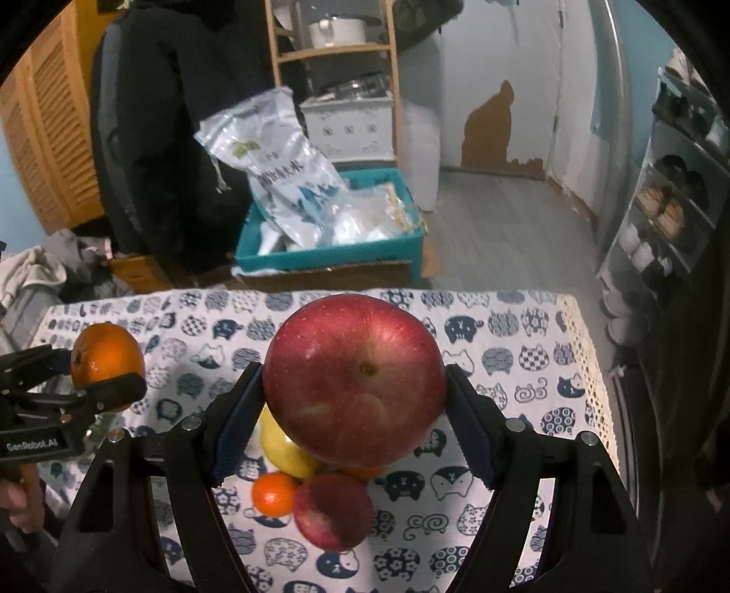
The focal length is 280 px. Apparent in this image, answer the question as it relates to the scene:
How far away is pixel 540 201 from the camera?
1178mm

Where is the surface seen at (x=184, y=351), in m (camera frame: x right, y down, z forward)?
(-0.229, 0.076, 0.329)

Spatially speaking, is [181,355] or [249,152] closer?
[181,355]

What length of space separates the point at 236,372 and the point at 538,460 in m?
0.334

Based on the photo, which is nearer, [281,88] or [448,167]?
[281,88]

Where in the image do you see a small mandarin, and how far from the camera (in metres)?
(274, 494), 0.193 metres

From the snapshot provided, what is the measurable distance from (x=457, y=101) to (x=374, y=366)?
1.537 meters

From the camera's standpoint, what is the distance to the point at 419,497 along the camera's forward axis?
0.702 feet

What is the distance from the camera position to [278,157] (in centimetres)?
52.4

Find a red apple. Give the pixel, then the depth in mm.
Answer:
[355,379], 87 mm

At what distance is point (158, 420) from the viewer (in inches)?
10.29

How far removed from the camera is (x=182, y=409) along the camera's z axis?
28.0 cm

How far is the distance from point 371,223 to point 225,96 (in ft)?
1.425

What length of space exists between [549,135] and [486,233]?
2.939 ft

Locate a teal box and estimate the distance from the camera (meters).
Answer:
(329,258), 0.491 meters

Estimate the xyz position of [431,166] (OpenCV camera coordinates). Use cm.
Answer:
(30.4, -49.7, 97.7)

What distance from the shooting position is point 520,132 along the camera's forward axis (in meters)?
1.168

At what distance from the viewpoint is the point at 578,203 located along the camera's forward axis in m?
1.115

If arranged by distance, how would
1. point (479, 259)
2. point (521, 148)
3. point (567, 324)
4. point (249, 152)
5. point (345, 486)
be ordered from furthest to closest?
point (521, 148) > point (479, 259) > point (249, 152) > point (567, 324) > point (345, 486)

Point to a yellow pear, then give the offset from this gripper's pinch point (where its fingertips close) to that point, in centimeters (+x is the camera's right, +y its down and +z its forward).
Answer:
(285, 449), offset (-6.0, 9.9, 8.6)

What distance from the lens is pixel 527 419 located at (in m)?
0.239
